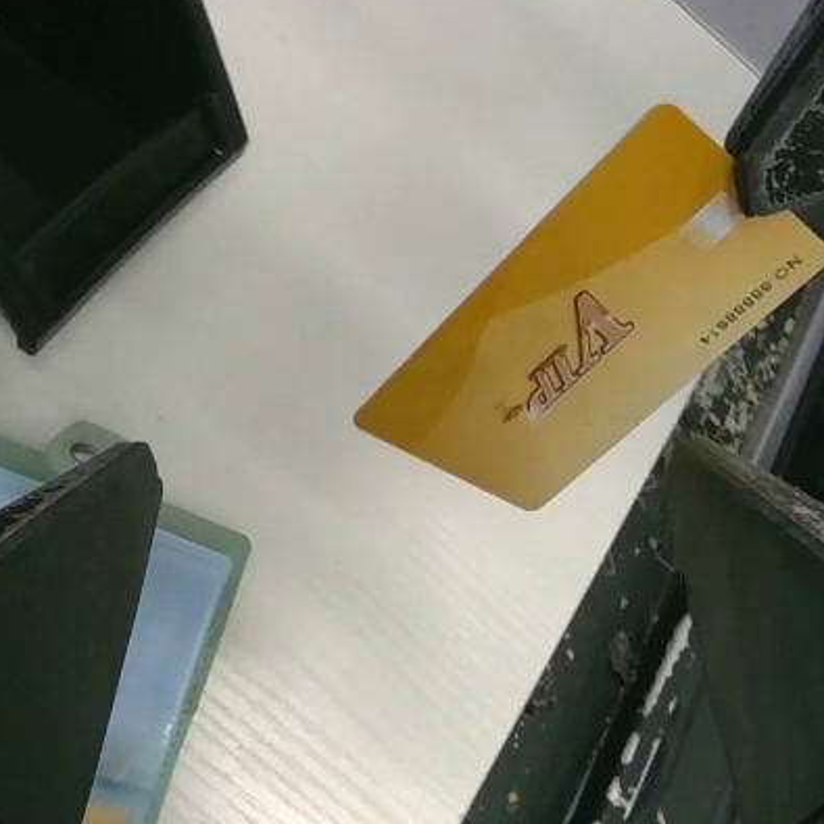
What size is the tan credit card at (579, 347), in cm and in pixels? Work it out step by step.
Actual span ≈ 8.0 cm
Opposite edges: (455, 474), (733, 191)
Span in pixels = √((733 − 455)² + (474 − 191)²) = 397 px
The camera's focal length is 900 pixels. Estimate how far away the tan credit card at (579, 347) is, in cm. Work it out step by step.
Distance from the camera = focal length × actual span / span in pixels = 900 × 8.0 / 397 = 18.1 cm
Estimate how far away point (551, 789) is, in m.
0.307
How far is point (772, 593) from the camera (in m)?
0.104
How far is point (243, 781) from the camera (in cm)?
26.6
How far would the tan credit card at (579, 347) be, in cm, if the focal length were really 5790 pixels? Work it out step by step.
Distance from the camera = focal length × actual span / span in pixels = 5790 × 8.0 / 397 = 116.7 cm
